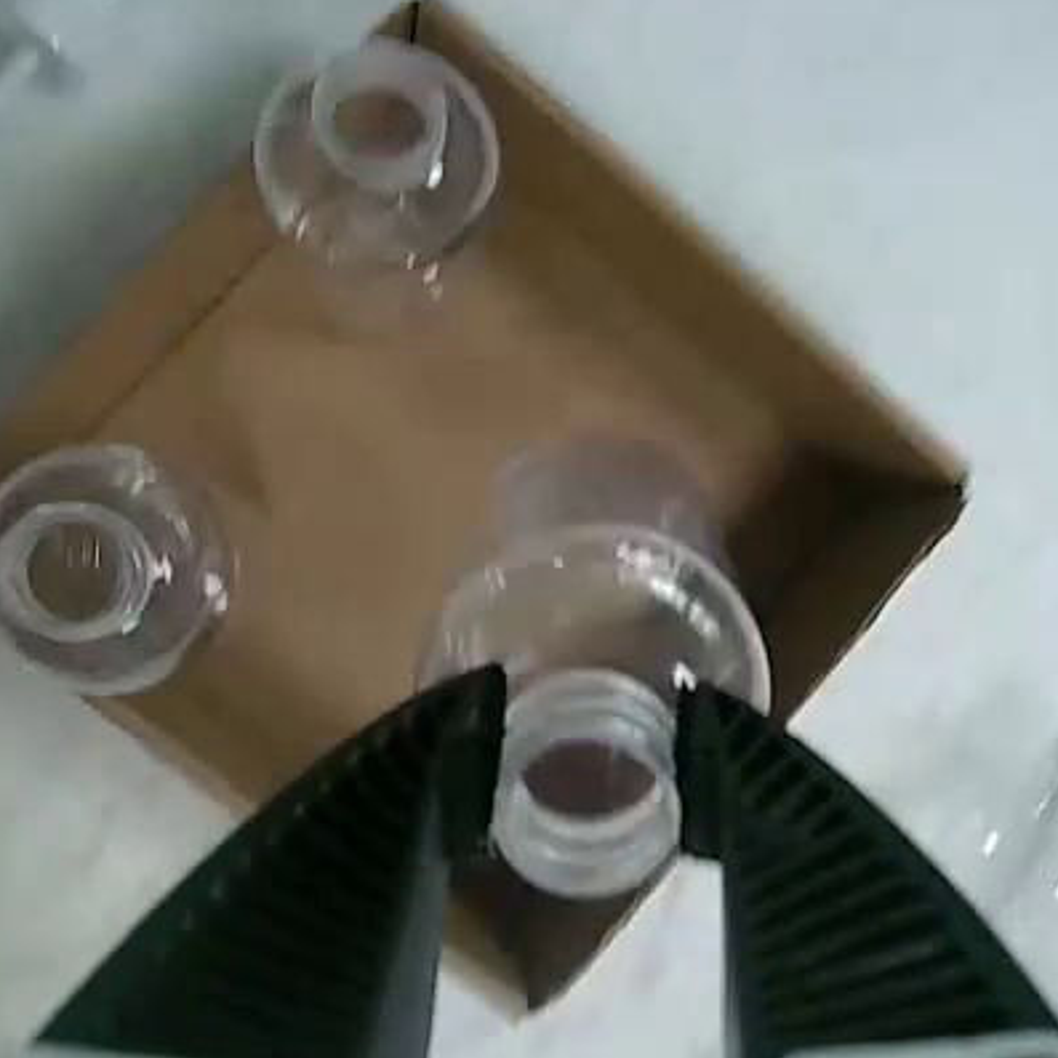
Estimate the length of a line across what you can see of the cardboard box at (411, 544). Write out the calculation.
Actual span ≈ 14.8 cm
Edges: (201, 779), (694, 229)
Span in pixels = √((694 − 201)² + (779 − 229)²) = 739 px
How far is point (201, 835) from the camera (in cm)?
28.5
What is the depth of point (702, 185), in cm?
31.3
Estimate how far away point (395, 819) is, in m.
0.110
